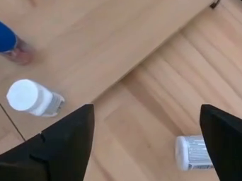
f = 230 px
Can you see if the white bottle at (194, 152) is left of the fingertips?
no
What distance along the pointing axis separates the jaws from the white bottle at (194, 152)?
Estimated 169 millimetres.
